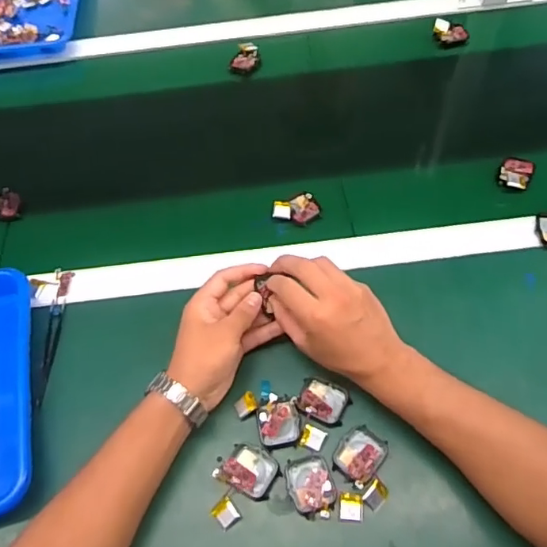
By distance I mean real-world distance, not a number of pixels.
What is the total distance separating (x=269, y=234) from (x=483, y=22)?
518 millimetres

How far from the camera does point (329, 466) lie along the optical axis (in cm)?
45.9

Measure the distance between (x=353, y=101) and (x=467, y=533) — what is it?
1007 mm

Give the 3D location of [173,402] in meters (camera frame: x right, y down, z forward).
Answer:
(-0.084, 0.109, 0.445)

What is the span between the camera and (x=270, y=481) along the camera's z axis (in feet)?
1.51

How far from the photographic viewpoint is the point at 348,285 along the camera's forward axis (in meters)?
0.45

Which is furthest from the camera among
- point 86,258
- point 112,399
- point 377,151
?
point 377,151

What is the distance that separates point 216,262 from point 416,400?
0.30 m

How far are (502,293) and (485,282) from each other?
0.02m

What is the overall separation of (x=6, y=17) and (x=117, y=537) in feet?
2.65

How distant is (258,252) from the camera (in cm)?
64.9

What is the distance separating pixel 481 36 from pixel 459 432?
67.1 cm

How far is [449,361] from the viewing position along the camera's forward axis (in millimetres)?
529

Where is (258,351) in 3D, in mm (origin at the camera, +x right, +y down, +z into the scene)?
(-15, 78, 527)

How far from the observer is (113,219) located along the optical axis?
0.66m

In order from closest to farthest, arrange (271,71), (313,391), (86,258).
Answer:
(313,391) → (86,258) → (271,71)

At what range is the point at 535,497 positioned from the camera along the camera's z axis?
1.239 ft

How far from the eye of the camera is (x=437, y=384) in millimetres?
433

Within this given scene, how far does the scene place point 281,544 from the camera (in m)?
0.43

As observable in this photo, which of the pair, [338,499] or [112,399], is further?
[112,399]

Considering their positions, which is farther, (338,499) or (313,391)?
(313,391)

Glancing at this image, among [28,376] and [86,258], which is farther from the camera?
[86,258]

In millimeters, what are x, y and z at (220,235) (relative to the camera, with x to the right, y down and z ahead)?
(-65, -47, 653)
